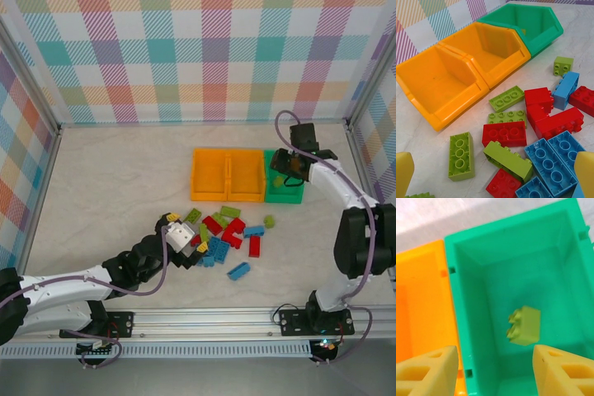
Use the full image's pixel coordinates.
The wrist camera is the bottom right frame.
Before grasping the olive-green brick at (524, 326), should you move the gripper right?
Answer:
Yep
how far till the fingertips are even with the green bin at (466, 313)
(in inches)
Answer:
2.4 inches
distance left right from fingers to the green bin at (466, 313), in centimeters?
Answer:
Left 2.3 centimeters
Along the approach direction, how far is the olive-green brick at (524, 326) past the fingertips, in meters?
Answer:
0.070 meters
